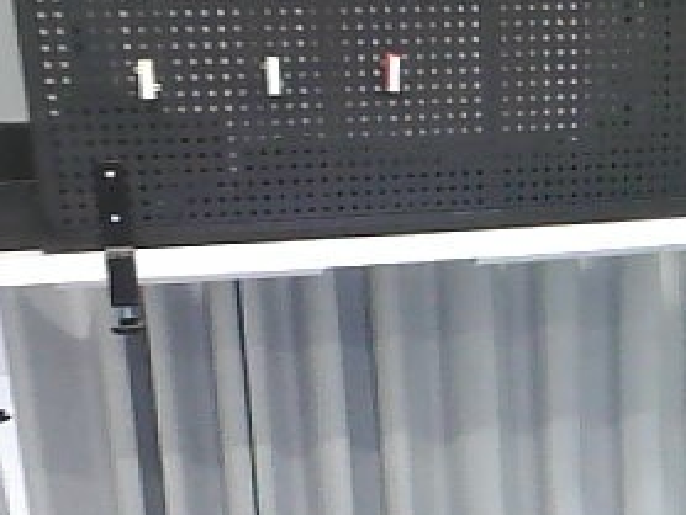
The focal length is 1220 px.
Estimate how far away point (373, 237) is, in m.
1.36
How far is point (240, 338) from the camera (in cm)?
201.0
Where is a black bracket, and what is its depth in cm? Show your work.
Location: (114, 195)
Endpoints: (109, 163), (128, 334)
Size in the image = sqrt((128 - 109)^2 + (334 - 163)^2) = 172 px
True size ≈ 18.0 cm
Depth = focal length * true size / size in the image = 1220 * 18.0 / 172 = 127.7 cm
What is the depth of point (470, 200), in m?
1.38
